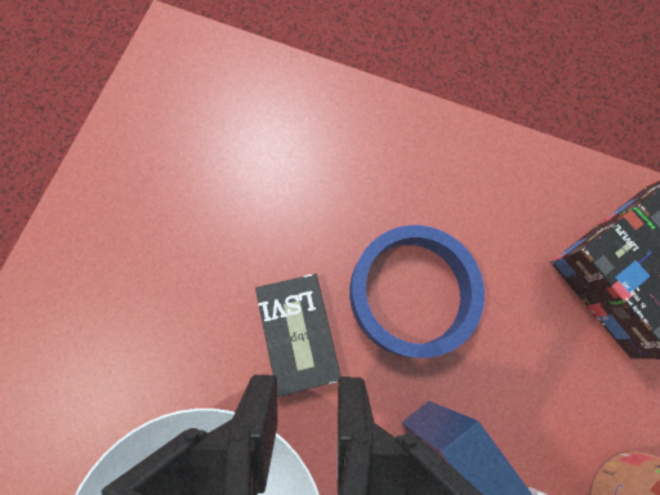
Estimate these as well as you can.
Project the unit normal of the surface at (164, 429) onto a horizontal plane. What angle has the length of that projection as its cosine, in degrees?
27
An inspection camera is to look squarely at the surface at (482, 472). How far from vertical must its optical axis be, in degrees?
0
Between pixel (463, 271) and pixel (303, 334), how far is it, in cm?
12.5
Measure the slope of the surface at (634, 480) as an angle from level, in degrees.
90
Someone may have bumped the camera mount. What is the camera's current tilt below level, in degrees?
76
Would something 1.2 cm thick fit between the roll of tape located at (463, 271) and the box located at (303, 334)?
yep
